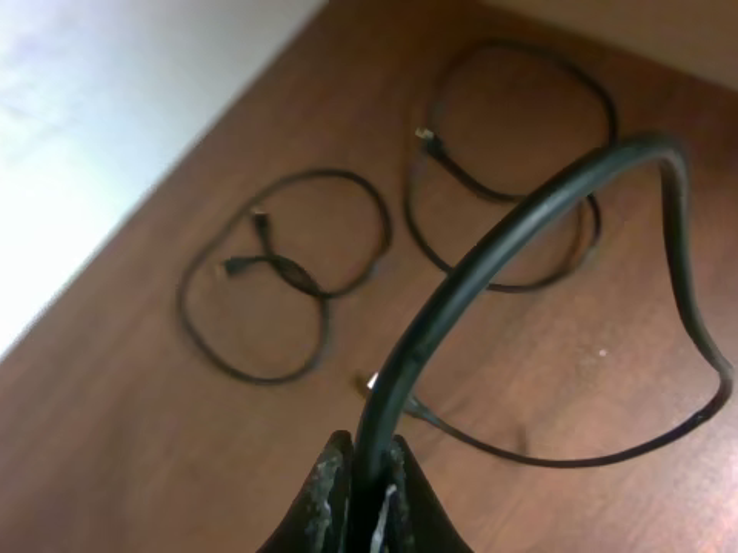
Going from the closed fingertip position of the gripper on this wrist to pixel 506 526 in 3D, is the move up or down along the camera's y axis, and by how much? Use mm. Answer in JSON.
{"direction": "down", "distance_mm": 151}

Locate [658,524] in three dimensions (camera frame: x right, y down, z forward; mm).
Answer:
(204, 175, 346)

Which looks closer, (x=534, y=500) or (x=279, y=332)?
(x=534, y=500)

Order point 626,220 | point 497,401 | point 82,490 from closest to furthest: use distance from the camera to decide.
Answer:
point 497,401 → point 626,220 → point 82,490

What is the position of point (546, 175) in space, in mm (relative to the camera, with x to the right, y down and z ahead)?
(167, -94, 465)

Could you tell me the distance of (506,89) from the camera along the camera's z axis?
0.51 meters

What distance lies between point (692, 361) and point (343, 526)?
405 mm

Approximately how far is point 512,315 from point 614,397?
0.326ft

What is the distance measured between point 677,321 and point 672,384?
51 millimetres

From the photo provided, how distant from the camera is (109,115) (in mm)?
492

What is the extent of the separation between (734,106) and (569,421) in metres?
0.33

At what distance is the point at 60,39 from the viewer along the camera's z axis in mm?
423

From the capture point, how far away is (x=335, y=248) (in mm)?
489

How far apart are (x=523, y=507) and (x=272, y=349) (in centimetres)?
24.9

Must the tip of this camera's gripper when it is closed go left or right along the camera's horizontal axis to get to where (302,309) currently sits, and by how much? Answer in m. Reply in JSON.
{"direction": "left", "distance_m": 0.063}

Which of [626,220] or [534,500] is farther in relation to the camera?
[626,220]

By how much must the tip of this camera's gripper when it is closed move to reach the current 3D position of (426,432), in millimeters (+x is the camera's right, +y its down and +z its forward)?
(47, 92, 311)

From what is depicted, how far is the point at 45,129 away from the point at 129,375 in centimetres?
24.1

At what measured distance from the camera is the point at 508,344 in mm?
416

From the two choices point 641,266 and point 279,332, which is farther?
point 279,332

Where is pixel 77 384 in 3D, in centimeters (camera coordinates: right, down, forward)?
(-29.3, 10.9, 50.2)

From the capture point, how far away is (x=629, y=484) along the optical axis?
0.36 m

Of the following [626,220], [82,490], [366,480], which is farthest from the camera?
[82,490]

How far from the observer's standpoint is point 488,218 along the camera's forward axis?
1.517 feet

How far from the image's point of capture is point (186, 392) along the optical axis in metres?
0.47

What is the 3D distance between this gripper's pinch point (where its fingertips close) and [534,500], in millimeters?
329

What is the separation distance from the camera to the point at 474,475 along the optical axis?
15.19 inches
